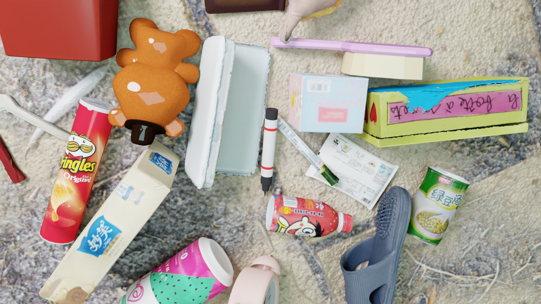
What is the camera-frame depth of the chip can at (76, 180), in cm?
56.4
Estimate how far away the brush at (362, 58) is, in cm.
56.5
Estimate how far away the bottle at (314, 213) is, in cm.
62.7
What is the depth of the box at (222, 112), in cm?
54.6
